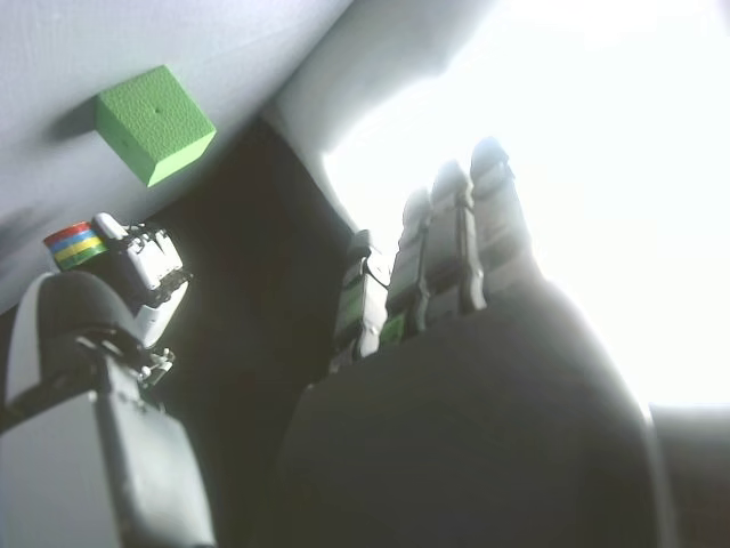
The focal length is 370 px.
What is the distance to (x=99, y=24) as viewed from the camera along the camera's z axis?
0.211 metres

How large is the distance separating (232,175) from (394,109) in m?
0.453

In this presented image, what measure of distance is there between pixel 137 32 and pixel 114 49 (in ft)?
0.062

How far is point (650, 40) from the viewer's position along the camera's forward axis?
1.534 feet

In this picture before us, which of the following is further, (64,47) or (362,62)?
(362,62)

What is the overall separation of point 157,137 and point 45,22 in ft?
0.366

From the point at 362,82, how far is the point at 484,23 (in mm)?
205

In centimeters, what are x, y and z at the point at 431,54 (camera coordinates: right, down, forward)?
(6.2, -35.7, 56.4)

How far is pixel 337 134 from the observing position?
684mm

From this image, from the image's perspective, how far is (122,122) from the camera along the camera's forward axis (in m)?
0.279

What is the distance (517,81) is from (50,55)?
53.7cm

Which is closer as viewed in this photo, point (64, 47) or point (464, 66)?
point (64, 47)

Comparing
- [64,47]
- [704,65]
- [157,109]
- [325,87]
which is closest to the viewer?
[64,47]

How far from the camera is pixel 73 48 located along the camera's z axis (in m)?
0.212

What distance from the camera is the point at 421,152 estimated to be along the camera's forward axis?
65.2 cm

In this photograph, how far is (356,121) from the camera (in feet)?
2.161

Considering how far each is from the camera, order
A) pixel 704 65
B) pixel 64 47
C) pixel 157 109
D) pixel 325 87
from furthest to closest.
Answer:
1. pixel 325 87
2. pixel 704 65
3. pixel 157 109
4. pixel 64 47

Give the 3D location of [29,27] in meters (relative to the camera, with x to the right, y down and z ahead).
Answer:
(-0.178, -0.130, 0.176)

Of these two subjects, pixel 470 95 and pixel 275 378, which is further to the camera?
pixel 275 378

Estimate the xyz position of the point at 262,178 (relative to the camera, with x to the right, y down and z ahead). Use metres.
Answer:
(-0.295, -0.261, 0.870)

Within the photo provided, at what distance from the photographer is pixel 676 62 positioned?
470mm

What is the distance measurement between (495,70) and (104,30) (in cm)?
49.2

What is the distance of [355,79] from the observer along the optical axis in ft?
2.028
